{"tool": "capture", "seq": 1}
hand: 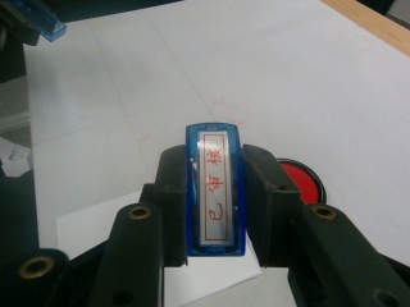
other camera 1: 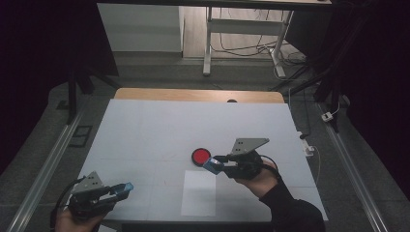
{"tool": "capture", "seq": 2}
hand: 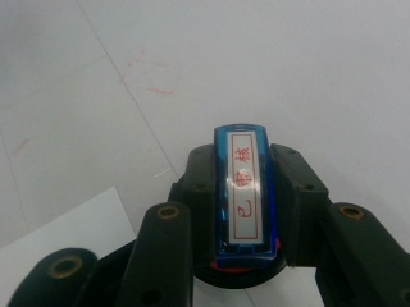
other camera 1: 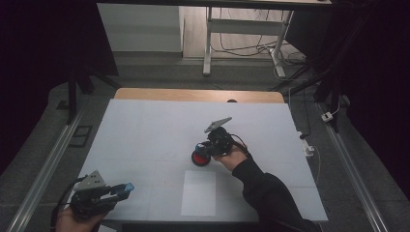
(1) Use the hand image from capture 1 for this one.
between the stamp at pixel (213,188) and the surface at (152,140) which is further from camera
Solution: the surface at (152,140)
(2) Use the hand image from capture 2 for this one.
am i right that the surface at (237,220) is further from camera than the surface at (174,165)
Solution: no
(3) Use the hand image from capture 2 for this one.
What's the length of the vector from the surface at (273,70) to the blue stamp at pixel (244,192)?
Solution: 127 mm
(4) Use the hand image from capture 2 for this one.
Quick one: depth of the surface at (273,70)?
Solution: 188 mm
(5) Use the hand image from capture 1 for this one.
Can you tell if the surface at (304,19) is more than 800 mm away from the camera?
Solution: no
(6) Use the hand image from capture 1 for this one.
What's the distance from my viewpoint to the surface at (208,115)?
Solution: 324 mm
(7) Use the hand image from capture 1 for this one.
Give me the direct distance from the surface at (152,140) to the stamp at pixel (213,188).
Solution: 221 mm
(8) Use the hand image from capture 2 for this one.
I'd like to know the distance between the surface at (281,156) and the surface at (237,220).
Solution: 26 mm
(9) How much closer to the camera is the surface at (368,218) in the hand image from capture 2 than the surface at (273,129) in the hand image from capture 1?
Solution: 245 mm
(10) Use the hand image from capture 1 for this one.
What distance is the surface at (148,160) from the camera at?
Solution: 284 mm
